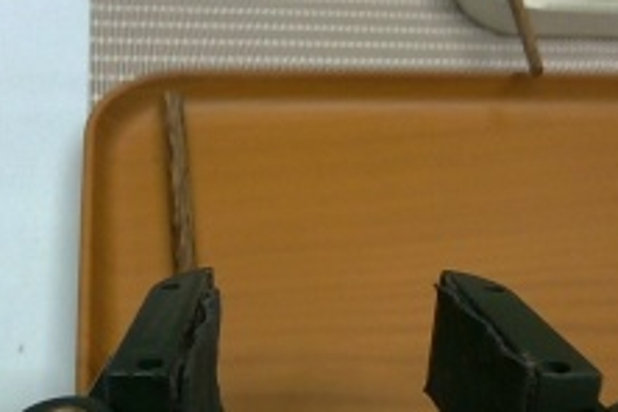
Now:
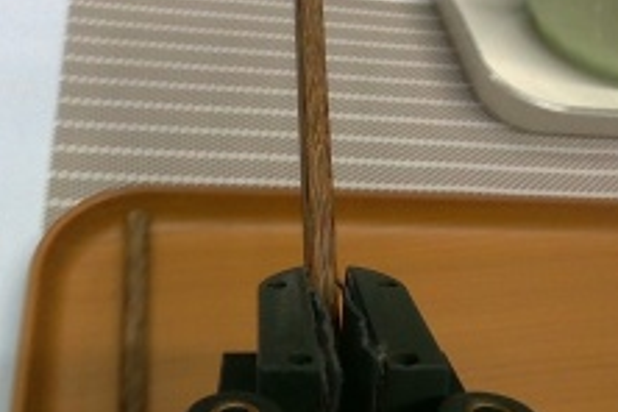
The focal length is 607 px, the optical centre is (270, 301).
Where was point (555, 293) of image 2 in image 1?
[549, 151]
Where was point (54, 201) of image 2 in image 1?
[93, 99]
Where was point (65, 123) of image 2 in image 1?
[95, 41]
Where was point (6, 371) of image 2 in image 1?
[69, 224]
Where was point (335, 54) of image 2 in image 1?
out of view
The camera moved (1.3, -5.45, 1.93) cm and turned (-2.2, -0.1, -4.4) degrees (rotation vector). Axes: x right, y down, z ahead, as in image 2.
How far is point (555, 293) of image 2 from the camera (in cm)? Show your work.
In image 1: (549, 151)
Lens distortion: small
Without the rotation = (549, 151) rotated by (2.2, 0.1, 4.4) degrees = (565, 148)
Parallax in y = 148 - 293 = -145 px
Pixels from centre = 148 - 301 = -153 px
Depth = (focal length · move down - pixels from centre · move ahead) / parallax = (607 · (-5.45) - (-153) · 1.93) / (-145) = (-3308.15 - (-295.29)) / (-145) = -3012.86 / (-145) = 20.8 cm
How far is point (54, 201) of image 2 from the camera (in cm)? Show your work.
In image 1: (93, 99)
Lens distortion: small
Without the rotation = (93, 99) rotated by (2.2, 0.1, 4.4) degrees = (109, 60)
Parallax in y = 60 - 201 = -141 px
Pixels from centre = 60 - 301 = -241 px
Depth = (focal length · move down - pixels from centre · move ahead) / parallax = (607 · (-5.45) - (-241) · 1.93) / (-141) = (-3308.15 - (-465.13)) / (-141) = -2843.02 / (-141) = 20.2 cm
